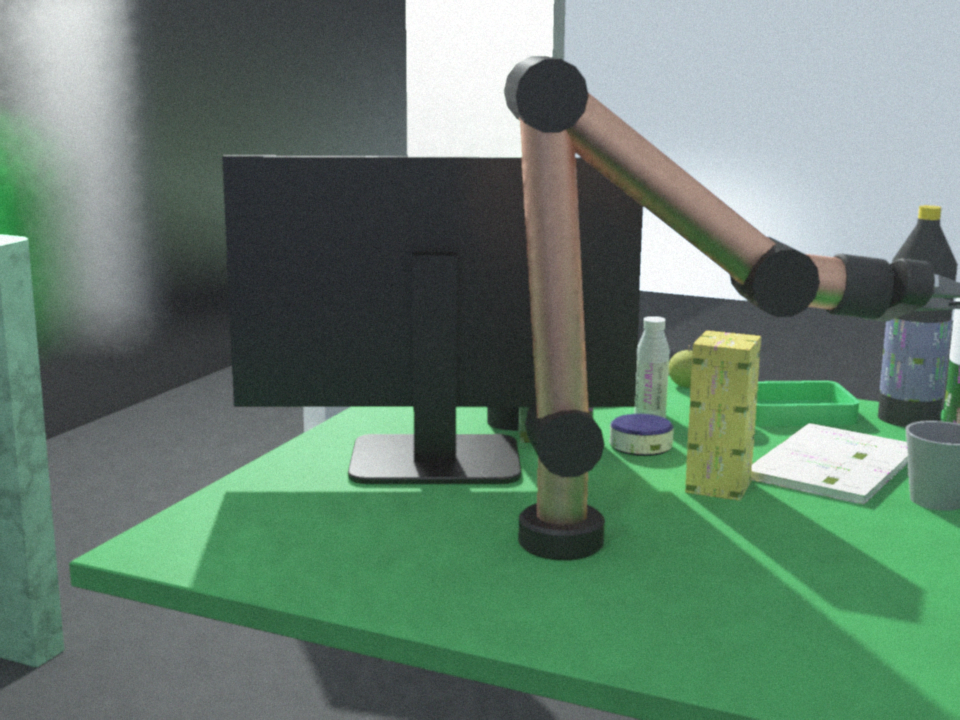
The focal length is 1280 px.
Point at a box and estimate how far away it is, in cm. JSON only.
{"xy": [722, 414], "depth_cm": 153.2}
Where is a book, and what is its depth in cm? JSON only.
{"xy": [832, 463], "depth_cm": 164.5}
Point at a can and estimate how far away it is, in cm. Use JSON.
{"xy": [641, 434], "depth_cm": 169.0}
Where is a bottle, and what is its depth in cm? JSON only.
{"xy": [652, 369], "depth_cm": 182.9}
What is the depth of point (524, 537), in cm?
139.5
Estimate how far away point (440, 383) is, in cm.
161.6
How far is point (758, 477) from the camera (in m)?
1.616
